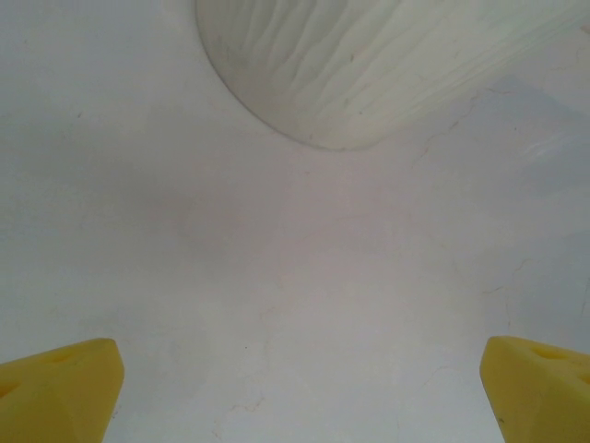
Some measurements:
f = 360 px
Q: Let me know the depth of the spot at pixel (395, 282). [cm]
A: 30.5
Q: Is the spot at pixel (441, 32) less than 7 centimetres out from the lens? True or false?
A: false
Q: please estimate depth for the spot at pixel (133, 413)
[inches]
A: 8.0
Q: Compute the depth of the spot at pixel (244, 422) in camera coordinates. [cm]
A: 22.6
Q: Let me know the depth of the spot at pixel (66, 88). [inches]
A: 9.1
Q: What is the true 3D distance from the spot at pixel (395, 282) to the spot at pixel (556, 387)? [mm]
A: 240
